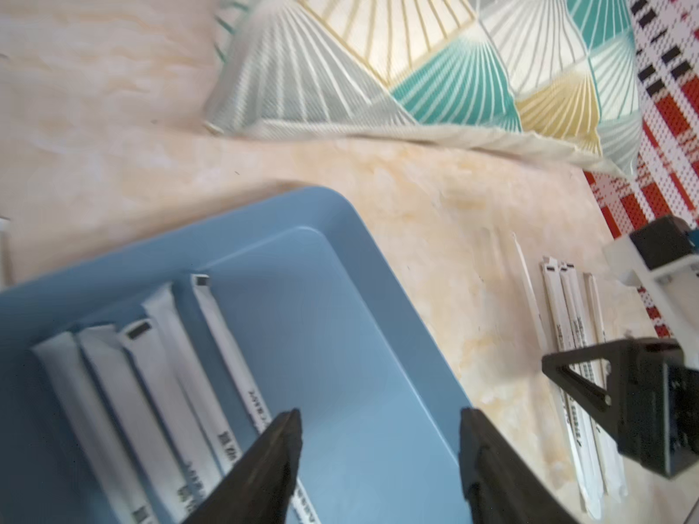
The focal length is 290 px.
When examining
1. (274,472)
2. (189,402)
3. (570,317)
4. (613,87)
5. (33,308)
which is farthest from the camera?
(570,317)

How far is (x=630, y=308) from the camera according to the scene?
16.00 inches

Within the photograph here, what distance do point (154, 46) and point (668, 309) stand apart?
1.311 ft

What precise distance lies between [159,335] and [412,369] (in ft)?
0.52

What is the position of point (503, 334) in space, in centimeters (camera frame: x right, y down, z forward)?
(15.3, 6.7, 27.9)

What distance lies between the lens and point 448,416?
0.20 m

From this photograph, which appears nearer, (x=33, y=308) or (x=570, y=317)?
(x=33, y=308)

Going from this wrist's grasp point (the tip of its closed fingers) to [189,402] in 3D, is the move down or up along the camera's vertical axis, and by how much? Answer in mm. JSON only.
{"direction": "down", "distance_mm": 20}

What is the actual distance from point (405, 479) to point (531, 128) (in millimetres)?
279

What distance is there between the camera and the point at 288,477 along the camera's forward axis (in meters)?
0.09

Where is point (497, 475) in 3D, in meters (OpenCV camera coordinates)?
(0.034, 0.046, 0.065)

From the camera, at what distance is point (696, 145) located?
1.335 feet

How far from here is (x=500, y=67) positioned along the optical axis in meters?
0.19

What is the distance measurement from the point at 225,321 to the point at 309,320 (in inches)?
2.00

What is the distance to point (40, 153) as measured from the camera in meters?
0.18

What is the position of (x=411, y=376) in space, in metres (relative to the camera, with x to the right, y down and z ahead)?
(0.047, 0.080, 0.217)

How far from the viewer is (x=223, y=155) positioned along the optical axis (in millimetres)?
224

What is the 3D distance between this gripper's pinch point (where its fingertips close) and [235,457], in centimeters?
10.4

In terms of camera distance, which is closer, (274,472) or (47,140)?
(274,472)

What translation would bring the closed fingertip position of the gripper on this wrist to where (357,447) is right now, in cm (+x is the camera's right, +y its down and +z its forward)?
(-0.4, 6.1, 9.5)

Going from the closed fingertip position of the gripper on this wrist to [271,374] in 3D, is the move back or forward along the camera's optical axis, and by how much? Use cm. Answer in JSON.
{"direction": "forward", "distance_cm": 8.9}

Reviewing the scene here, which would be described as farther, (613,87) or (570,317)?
(570,317)

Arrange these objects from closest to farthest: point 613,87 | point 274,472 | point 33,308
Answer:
point 274,472
point 33,308
point 613,87

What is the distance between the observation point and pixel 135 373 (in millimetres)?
162

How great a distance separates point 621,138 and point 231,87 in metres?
0.35

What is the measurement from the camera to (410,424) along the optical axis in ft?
0.69

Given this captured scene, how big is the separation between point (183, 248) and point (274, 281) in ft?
0.18
